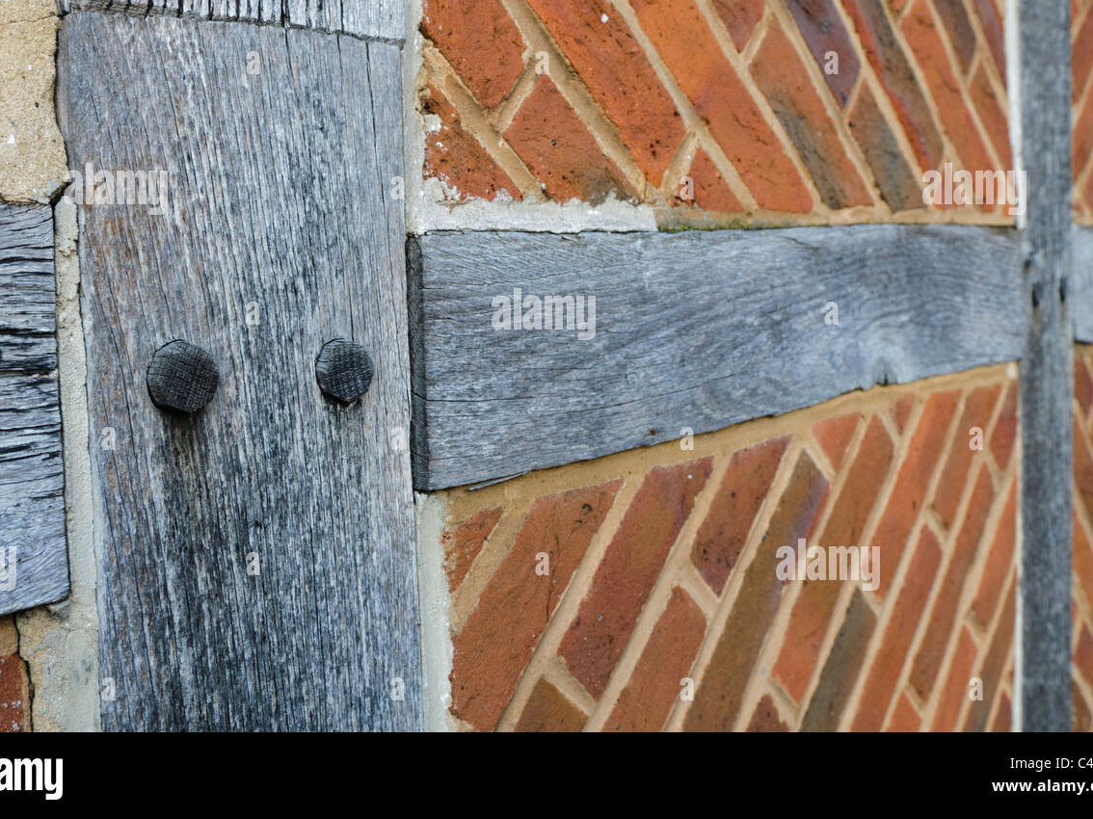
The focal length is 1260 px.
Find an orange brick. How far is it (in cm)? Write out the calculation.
Location: (837, 536)
Edges: (786, 692), (882, 426)
Size in the image = sqrt((882 - 786)^2 + (692 - 426)^2) = 283 px
Physical size: about 19.8 cm
Distance from the camera = focal length * physical size / size in the image = 1260 * 19.8 / 283 = 88.2 cm
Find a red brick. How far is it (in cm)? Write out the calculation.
Location: (756, 602)
Edges: (703, 727), (811, 460)
Size in the image = sqrt((811 - 703)^2 + (727 - 460)^2) = 288 px
Physical size: about 18.7 cm
Distance from the camera = focal length * physical size / size in the image = 1260 * 18.7 / 288 = 81.8 cm
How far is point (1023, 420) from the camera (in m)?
1.098
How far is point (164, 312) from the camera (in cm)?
53.7
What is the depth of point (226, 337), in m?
0.551
